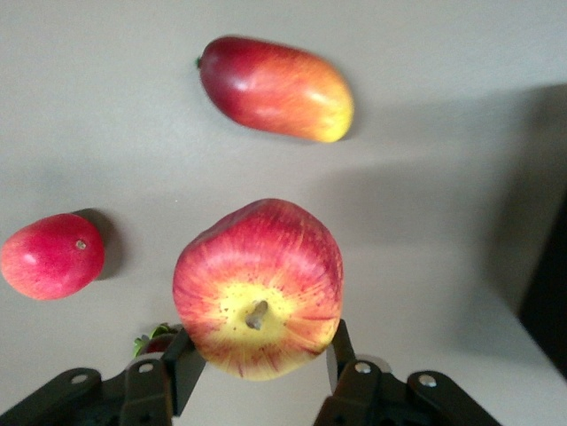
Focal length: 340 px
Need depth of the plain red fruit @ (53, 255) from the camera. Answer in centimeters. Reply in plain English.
Looking through the camera, the plain red fruit @ (53, 255) is about 28.4 cm away.
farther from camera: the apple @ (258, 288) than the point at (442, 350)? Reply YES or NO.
NO
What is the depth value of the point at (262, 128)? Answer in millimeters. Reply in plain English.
The distance between the lens and the point at (262, 128) is 263 mm.
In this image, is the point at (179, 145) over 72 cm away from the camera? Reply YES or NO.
NO
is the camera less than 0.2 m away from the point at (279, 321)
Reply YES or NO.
YES
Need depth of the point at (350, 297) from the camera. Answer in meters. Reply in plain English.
In camera coordinates, the point at (350, 297) has a depth of 0.336 m.
